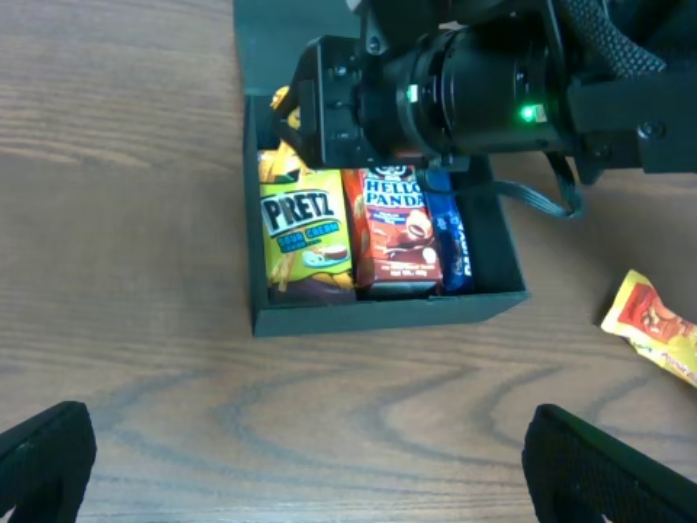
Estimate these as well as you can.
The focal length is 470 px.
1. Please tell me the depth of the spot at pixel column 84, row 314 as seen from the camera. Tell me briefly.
The camera is 35.2 centimeters from the spot at pixel column 84, row 314.
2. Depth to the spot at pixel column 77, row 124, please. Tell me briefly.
41.1 centimeters, roughly.
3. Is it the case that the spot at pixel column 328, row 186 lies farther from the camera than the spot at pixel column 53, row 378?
yes
